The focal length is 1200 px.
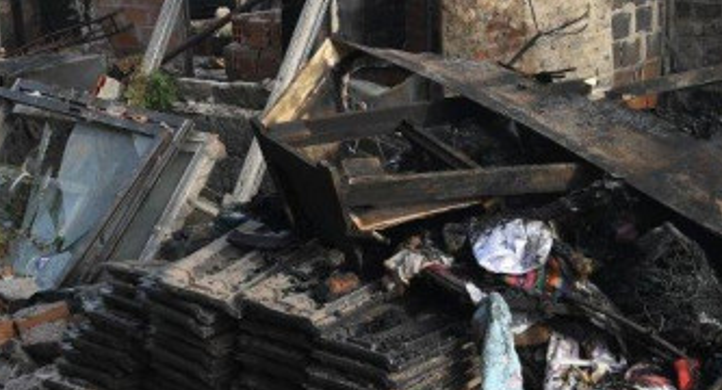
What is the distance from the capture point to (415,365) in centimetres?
394

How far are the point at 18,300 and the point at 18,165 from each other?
137 cm

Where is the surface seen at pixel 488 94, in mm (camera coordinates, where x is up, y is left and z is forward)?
(445, -565, 5309)

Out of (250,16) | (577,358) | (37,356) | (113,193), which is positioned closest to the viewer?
(577,358)

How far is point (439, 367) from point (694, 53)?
241 inches

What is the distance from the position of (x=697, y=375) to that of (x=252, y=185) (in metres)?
3.73

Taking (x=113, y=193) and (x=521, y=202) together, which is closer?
(x=521, y=202)

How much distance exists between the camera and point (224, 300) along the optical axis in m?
4.29

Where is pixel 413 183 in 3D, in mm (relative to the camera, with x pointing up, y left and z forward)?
(44, -194, 4448)

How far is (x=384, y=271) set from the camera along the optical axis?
14.5ft

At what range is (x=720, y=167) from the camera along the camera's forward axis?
4.73m

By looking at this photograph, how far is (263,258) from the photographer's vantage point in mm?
4727

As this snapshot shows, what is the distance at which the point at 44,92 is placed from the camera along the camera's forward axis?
25.2ft

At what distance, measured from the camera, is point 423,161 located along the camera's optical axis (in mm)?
5075

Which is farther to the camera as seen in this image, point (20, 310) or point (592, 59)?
point (592, 59)

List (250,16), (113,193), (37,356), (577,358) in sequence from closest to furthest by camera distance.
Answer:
(577,358) → (37,356) → (113,193) → (250,16)

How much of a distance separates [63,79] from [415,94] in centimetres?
390

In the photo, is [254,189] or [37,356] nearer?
[37,356]

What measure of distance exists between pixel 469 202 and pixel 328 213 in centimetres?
54

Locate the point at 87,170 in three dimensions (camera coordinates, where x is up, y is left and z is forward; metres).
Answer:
(0.14, 1.56, 7.27)

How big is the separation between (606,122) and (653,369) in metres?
1.41

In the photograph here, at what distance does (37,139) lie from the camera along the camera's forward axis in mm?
7768

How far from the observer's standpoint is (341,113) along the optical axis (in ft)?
17.5
